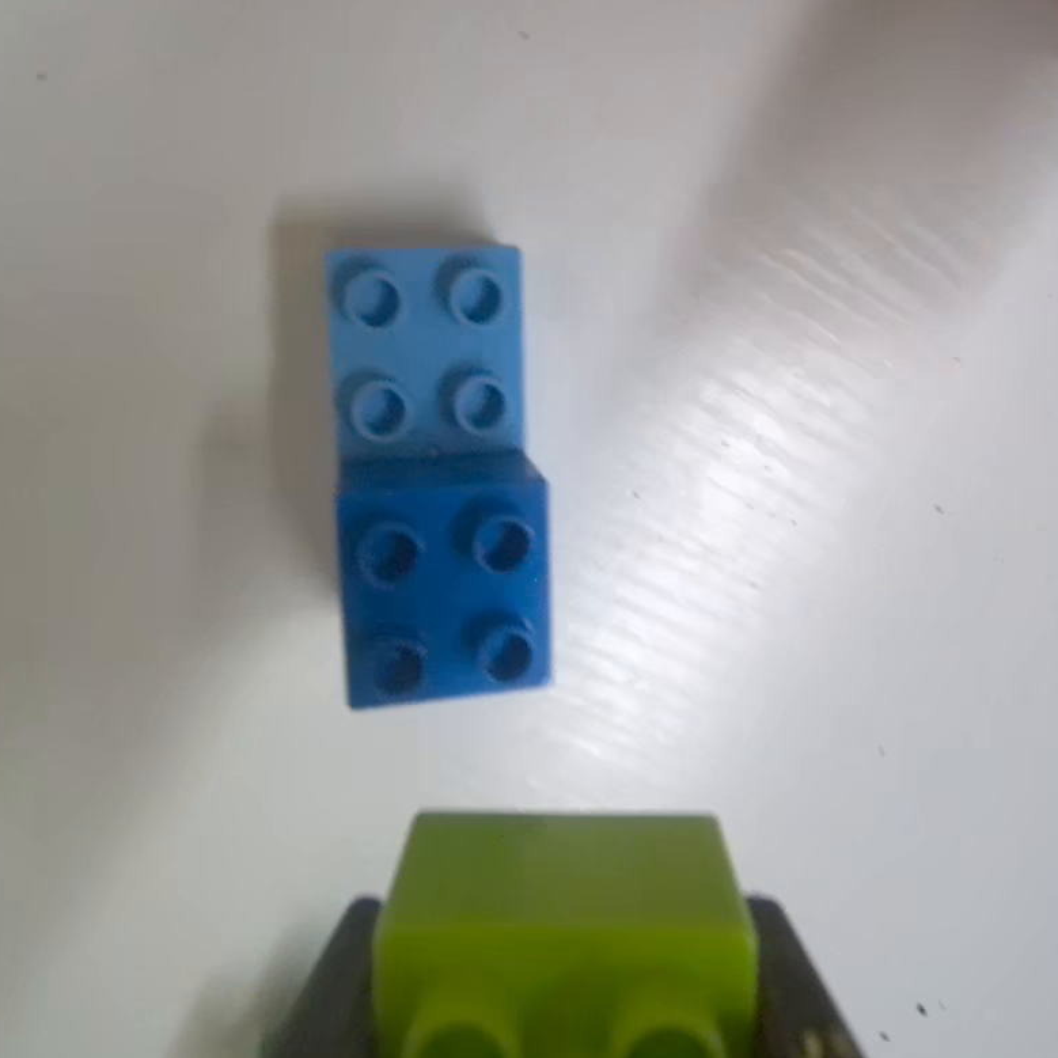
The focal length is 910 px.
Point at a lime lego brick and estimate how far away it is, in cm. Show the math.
Location: (564, 951)
Edge pixels: (376, 1030), (750, 1030)
Apparent size = 750 - 376 = 374 px
Real size ≈ 3.0 cm
Depth = focal length × real size / apparent size = 910 × 3.0 / 374 = 7.3 cm
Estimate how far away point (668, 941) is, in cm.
7.3
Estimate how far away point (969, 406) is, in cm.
19.1
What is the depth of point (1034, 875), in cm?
21.9
